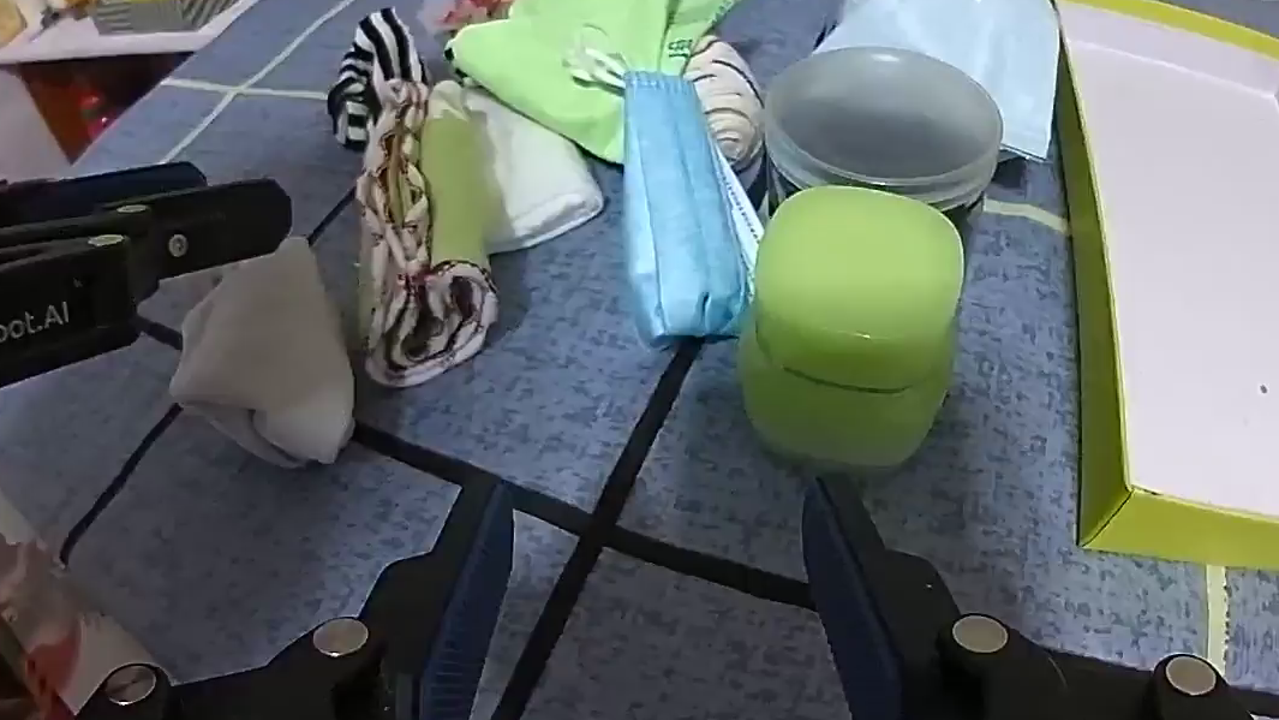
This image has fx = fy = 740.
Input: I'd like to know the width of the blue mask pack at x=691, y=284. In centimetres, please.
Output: Best guess: 3.2 centimetres.
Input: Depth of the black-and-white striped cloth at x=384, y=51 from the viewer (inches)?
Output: Approximately 11.1 inches.
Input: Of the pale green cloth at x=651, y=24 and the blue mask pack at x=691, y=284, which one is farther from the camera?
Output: I'd go with the pale green cloth.
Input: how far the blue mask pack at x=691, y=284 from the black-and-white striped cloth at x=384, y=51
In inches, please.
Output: Close to 6.9 inches.
